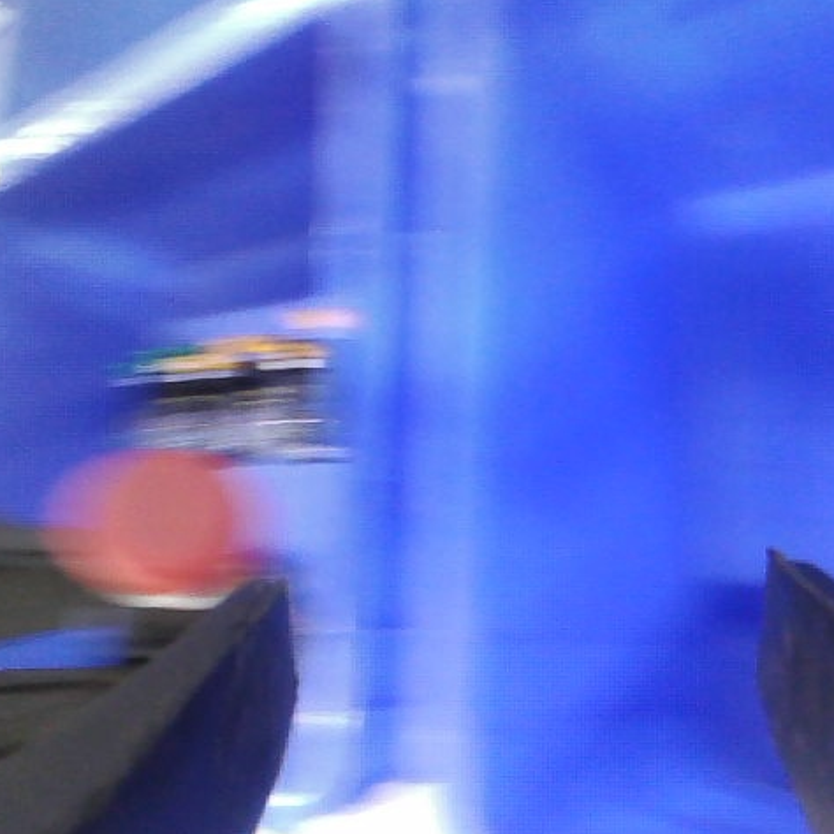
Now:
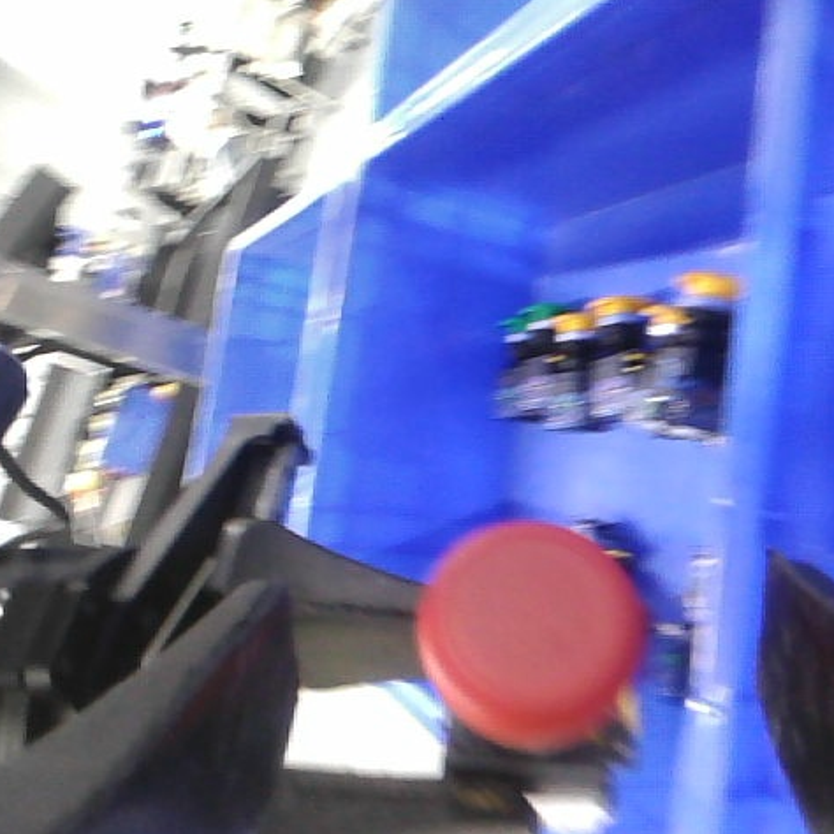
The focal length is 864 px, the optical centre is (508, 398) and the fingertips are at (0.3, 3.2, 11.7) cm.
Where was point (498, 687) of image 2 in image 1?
[153, 556]
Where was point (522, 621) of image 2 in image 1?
[163, 513]
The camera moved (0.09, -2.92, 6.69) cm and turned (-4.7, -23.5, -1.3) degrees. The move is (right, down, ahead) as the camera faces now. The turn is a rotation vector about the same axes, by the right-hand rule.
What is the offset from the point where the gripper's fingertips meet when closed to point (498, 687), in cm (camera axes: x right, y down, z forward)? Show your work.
Match in image 1: (153, 556)
Lens distortion: small
Corrected for the turn = (153, 556) rotated by (4.7, 23.5, 1.3) degrees = (525, 470)
Parallax in y = 470 - 687 = -217 px
Pixels from centre = 470 - 398 = 72 px
Depth = (focal length * move down - pixels from centre * move ahead) / parallax = (864 * (-2.92) - 72 * 6.69) / (-217) = (-2522.88 - 481.68) / (-217) = -3004.56 / (-217) = 13.8 cm
Right of the camera = (x - centre x) * depth / focal length = (498 - 508) * 13.8 / 864 = -0.2 cm
Down from the camera = (y - centre y) * depth / focal length = (687 - 398) * 13.8 / 864 = 4.6 cm
Offset = (right, down, depth) - fingertips = (-0.2, 4.6, 13.8) - (0.3, 3.2, 11.7) = (-0.5, 1.4, 2.1) cm
Between the fingers? no
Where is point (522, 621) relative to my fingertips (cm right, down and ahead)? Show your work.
Match in image 1: (163, 513)
Lens distortion: small
Corrected for the turn = (163, 513) rotated by (4.7, 23.5, 1.3) degrees = (534, 432)
Parallax in y = 432 - 621 = -189 px
Pixels from centre = 432 - 398 = 34 px
Depth = (focal length * move down - pixels from centre * move ahead) / parallax = (864 * (-2.92) - 34 * 6.69) / (-189) = (-2522.88 - 227.46) / (-189) = -2750.34 / (-189) = 14.6 cm
Right of the camera = (x - centre x) * depth / focal length = (522 - 508) * 14.6 / 864 = 0.2 cm
Down from the camera = (y - centre y) * depth / focal length = (621 - 398) * 14.6 / 864 = 3.8 cm
Offset = (right, down, depth) - fingertips = (0.2, 3.8, 14.6) - (0.3, 3.2, 11.7) = (-0.1, 0.6, 2.9) cm
Between the fingers? no
